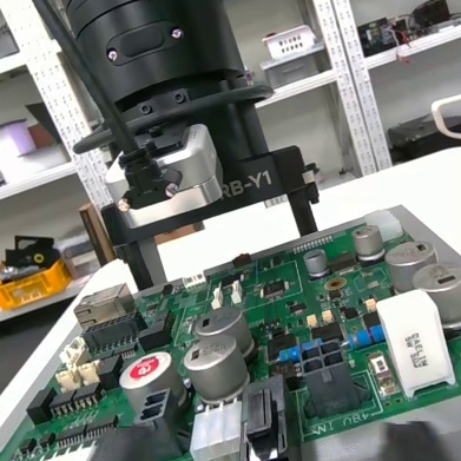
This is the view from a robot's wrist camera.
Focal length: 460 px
Is the white block at 413,337 narrow enough to go between the gripper's fingers at their full opening of 0.03 meters? -> Yes.
Which way, right or left, should the board at 354,326 be shifted to be centred horizontally in the image? -> left
